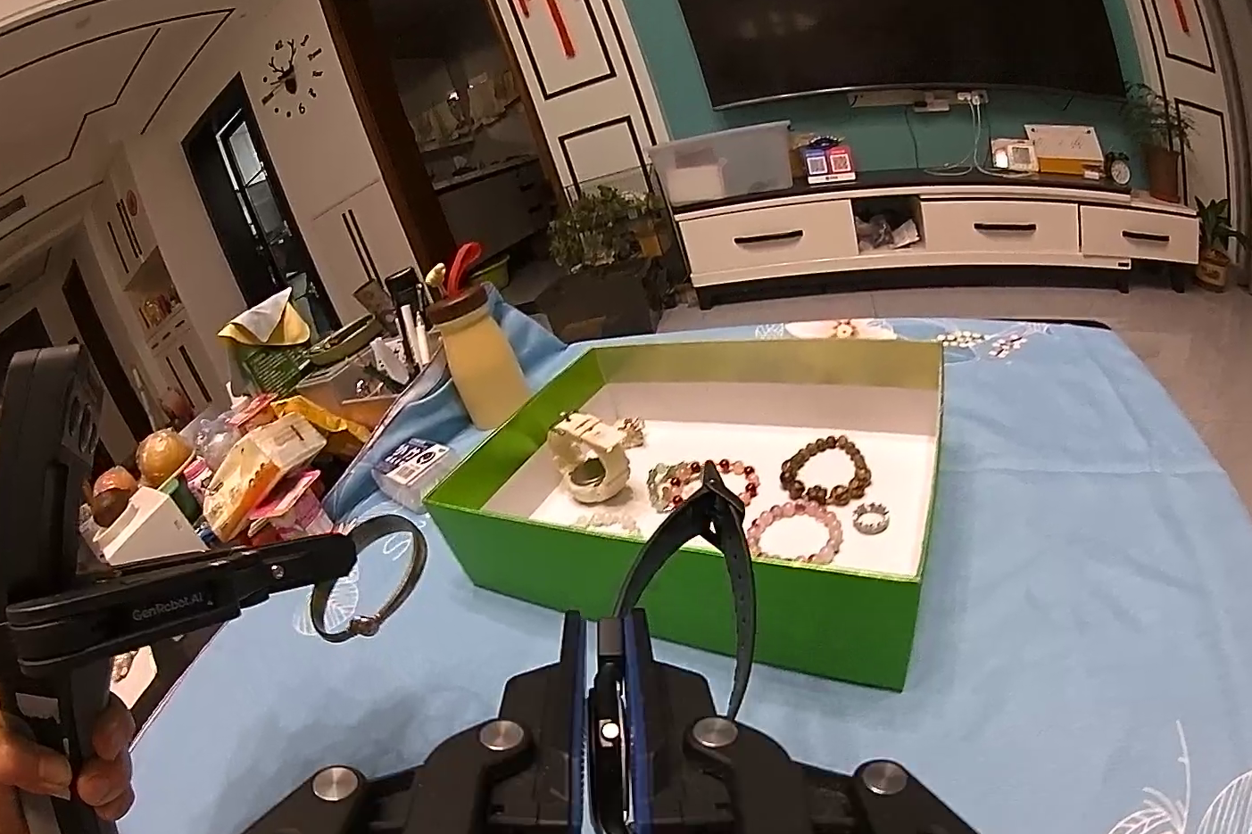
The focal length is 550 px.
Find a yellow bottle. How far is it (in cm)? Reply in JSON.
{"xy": [485, 367], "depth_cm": 52.8}
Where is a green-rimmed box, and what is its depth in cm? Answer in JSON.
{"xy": [708, 399], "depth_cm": 41.7}
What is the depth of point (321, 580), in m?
0.204
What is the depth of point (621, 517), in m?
0.371
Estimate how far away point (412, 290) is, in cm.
60.2
